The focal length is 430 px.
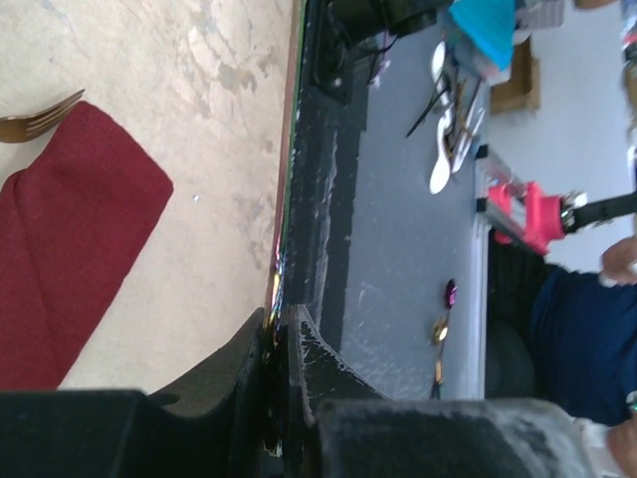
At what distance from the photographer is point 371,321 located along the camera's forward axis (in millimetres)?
543

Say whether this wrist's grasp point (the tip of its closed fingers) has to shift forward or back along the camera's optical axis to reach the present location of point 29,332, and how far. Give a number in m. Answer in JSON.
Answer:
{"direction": "forward", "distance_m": 0.084}

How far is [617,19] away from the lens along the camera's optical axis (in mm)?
2349

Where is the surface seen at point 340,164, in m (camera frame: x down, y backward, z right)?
(-0.088, -0.511, 0.026)

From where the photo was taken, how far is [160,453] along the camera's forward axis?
3.6 cm

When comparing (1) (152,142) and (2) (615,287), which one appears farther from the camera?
(2) (615,287)

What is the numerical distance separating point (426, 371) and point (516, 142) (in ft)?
7.262

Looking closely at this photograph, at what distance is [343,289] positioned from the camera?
0.501 metres

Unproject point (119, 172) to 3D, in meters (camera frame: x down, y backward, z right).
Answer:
(-0.043, -0.274, -0.130)

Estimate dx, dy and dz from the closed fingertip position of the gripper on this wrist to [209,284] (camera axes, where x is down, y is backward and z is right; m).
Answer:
(0.012, -0.216, -0.081)

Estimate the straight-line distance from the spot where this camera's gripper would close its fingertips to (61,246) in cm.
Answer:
17.5

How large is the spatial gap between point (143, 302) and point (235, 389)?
263 mm

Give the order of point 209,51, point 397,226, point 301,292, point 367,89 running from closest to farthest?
point 209,51, point 301,292, point 367,89, point 397,226

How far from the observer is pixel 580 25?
2437 millimetres

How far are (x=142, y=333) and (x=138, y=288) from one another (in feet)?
0.110

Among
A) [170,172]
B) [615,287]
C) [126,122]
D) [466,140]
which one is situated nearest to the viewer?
[126,122]

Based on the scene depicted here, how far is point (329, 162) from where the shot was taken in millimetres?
496

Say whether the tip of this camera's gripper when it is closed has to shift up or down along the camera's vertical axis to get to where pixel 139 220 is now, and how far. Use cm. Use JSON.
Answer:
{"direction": "up", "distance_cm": 3.9}

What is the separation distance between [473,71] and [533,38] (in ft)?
6.928

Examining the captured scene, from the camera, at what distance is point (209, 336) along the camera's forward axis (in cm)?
36.0

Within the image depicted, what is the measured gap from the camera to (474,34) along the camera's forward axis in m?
0.804

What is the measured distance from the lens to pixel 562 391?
1030 mm

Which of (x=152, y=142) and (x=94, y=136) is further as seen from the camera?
(x=152, y=142)

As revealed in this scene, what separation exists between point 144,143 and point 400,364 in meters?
0.440

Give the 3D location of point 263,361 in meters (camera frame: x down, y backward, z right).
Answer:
(0.027, -0.095, -0.012)

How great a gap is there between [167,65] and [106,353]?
0.228 meters

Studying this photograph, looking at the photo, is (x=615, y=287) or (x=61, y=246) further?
(x=615, y=287)
